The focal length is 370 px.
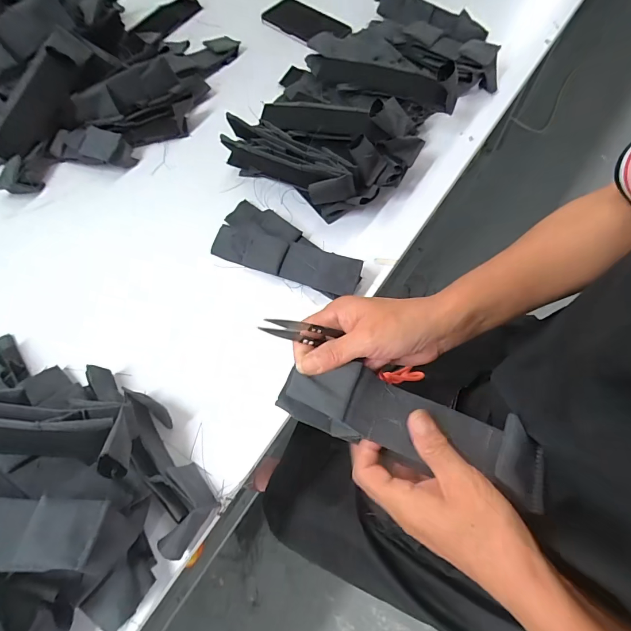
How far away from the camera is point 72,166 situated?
57.3 cm

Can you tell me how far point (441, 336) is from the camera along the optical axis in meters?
0.265

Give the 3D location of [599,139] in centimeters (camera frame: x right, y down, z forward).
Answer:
(131.5, -81.4, 170.4)

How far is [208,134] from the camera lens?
1.935 feet

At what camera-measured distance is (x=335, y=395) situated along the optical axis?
25.3 centimetres

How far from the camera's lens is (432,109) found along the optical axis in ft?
1.670

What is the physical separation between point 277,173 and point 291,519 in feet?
1.580

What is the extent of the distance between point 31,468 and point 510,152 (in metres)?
1.904

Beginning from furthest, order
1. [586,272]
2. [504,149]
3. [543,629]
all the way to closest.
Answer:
[504,149] → [586,272] → [543,629]

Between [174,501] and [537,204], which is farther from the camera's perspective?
[537,204]

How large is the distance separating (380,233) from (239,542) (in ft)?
3.102

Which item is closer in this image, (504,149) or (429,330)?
(429,330)

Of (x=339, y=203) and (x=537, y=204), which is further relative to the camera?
(x=537, y=204)

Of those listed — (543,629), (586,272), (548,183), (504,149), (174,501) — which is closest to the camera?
(543,629)

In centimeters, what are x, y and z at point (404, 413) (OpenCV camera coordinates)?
(6.4, 7.1, 26.5)

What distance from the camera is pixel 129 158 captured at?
56.6cm

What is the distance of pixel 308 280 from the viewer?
447 mm

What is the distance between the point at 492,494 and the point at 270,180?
1.550 feet

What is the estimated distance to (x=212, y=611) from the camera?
97.5cm

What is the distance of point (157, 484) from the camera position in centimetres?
33.6

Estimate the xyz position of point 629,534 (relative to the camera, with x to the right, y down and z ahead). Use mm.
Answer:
(146, 102, 171)

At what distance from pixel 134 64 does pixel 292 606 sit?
124.1 centimetres

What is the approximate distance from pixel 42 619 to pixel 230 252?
0.381m
